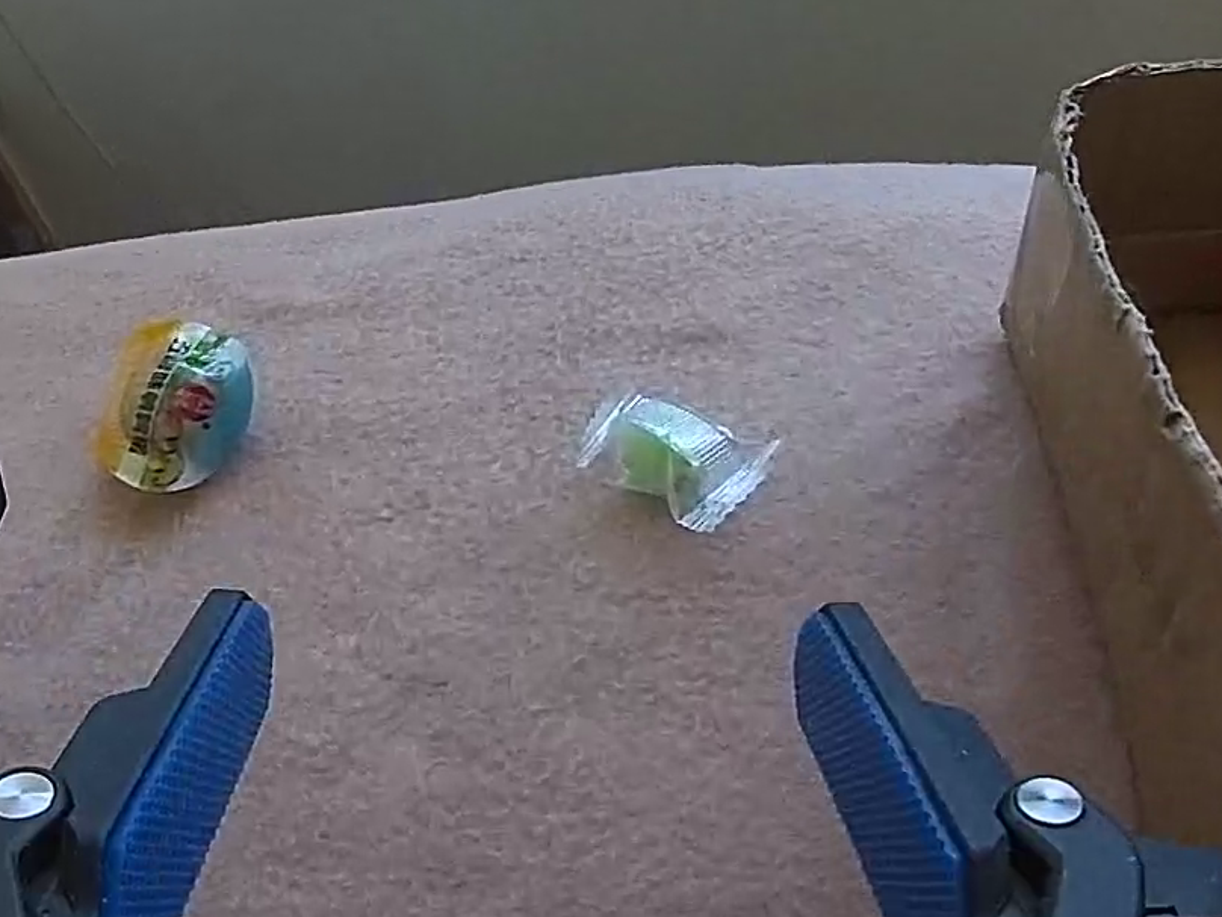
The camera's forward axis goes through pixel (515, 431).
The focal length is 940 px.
quick one: x, y, z of the candy from the camera in cm? axes x right, y up, z backward. (2.7, -1.5, -16.4)
